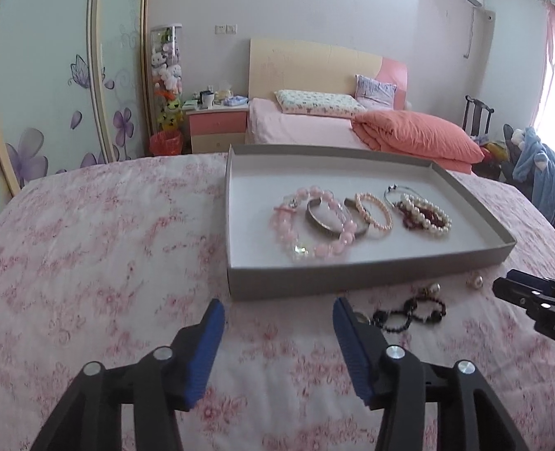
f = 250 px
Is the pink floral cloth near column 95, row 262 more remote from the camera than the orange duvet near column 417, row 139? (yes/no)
No
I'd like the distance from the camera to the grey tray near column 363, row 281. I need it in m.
0.18 m from the camera.
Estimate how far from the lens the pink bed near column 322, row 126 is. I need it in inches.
Estimated at 59 in.
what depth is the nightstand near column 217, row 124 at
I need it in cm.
Somewhere near 178 cm.
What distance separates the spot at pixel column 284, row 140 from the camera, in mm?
1268 mm, roughly.
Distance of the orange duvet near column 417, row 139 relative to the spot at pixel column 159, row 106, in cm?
Roughly 188 cm in a straight line.
